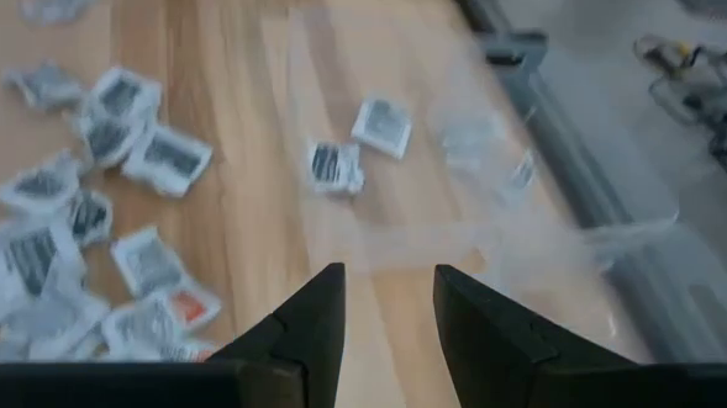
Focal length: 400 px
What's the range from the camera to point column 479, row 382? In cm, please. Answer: 7.7 cm from the camera.
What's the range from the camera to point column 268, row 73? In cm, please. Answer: 37.2 cm from the camera.
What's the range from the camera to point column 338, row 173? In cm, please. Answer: 32.4 cm from the camera.
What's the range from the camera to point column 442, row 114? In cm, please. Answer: 41.5 cm from the camera.
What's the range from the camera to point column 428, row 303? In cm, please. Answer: 29.7 cm from the camera.
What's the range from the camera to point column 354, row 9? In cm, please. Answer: 47.0 cm from the camera.
